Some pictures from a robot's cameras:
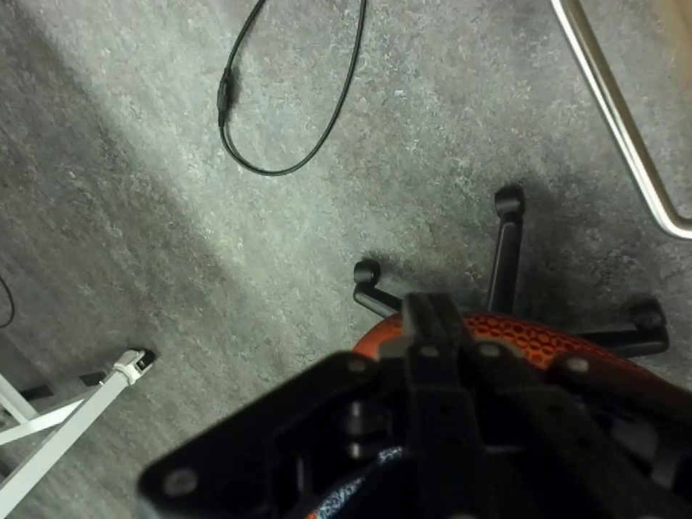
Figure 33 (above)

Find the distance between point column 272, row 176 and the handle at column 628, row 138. 1029 millimeters.
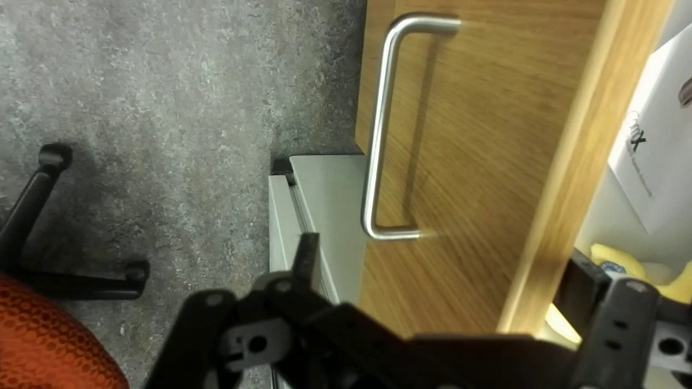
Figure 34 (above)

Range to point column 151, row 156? 922 millimeters.
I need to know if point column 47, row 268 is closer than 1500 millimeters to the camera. Yes.
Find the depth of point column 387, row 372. 76 millimeters.
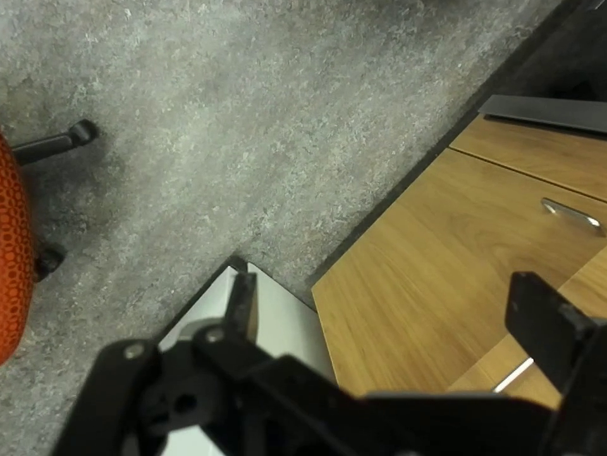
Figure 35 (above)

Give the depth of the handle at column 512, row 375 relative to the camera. 487 millimeters.
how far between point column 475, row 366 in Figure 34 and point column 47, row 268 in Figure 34 1160 millimeters.
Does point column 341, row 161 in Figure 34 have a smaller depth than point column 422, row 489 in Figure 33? No.
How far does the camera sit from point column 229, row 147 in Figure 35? 1139 millimeters.
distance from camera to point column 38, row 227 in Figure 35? 1129 millimeters.
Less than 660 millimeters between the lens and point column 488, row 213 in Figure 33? No.
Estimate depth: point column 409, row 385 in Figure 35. 641 millimeters.
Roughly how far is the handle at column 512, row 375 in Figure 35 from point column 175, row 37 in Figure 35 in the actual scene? 963 millimeters.
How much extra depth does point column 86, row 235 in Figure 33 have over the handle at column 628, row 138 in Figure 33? 1261 millimeters.
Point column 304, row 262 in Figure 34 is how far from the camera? 131 millimeters.
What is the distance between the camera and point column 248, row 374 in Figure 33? 1527 millimeters.
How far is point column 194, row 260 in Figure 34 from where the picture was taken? 1039 millimeters.
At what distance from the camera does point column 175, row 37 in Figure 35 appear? 1053 millimeters.
